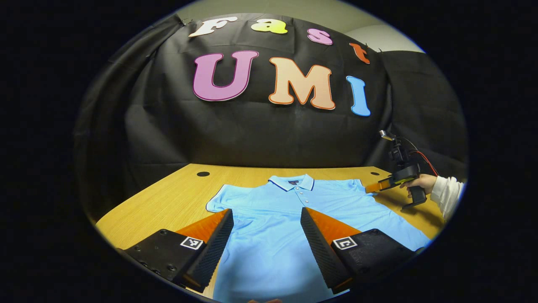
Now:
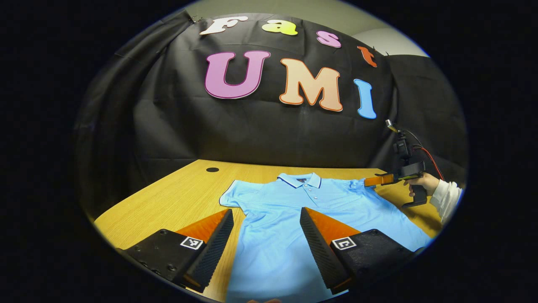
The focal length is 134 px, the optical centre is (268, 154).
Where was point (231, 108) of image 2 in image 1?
[220, 110]
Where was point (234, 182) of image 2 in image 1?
[223, 186]
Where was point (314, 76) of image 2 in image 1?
[305, 75]
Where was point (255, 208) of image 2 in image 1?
[242, 213]
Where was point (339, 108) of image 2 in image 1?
[332, 106]
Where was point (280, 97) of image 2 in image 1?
[270, 97]
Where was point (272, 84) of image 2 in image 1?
[261, 84]
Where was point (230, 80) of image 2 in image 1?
[218, 82]
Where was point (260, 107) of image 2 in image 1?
[250, 109]
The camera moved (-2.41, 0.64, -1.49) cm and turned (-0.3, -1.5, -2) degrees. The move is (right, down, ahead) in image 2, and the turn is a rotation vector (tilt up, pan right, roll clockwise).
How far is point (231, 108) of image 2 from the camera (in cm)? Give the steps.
Match in image 1: (220, 110)
Lens distortion: too large to triangulate
Depth ≈ 55.4 cm
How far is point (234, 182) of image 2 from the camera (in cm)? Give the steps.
Match in image 1: (223, 186)
Lens distortion: too large to triangulate
Depth ≈ 40.1 cm
